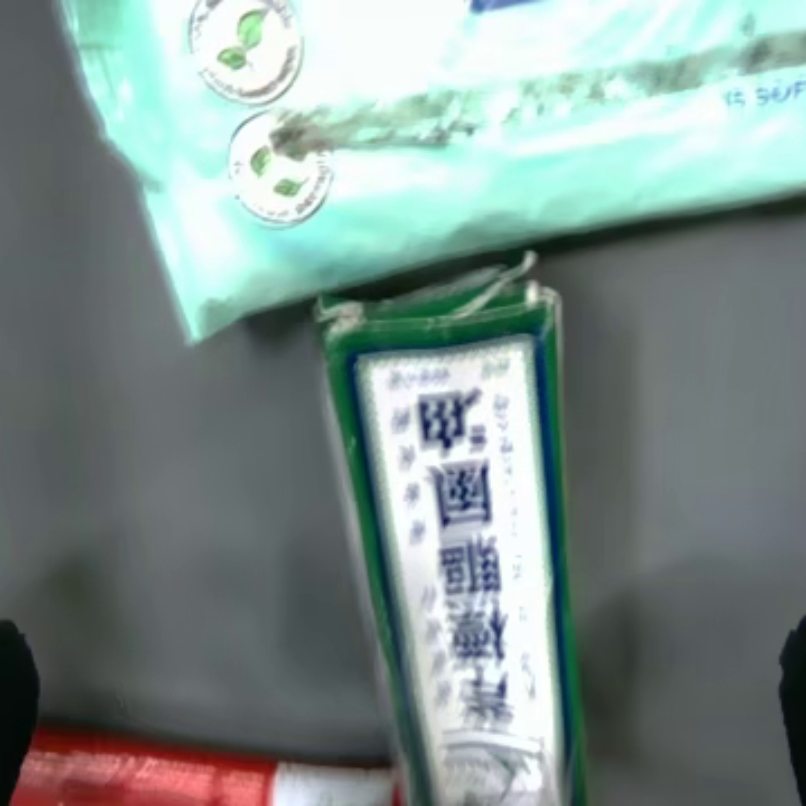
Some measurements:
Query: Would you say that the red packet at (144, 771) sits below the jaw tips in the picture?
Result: Yes.
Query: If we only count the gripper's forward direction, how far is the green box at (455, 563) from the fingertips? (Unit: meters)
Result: 0.014m.
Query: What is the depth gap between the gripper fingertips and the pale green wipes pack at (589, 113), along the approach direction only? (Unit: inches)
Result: 1.1in more.
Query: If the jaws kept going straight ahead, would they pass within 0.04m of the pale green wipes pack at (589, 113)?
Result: no
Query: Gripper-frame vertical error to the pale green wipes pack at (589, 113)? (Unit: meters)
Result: The gripper should go 0.065m up.
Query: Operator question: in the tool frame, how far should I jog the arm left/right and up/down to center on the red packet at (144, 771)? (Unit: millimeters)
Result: The gripper should go 55mm left and 64mm down.
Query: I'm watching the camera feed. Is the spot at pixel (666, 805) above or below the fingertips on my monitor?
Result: The spot at pixel (666, 805) appears below the fingertips in the image.
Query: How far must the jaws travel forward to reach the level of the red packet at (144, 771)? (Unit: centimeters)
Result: That'd be 3.1cm.
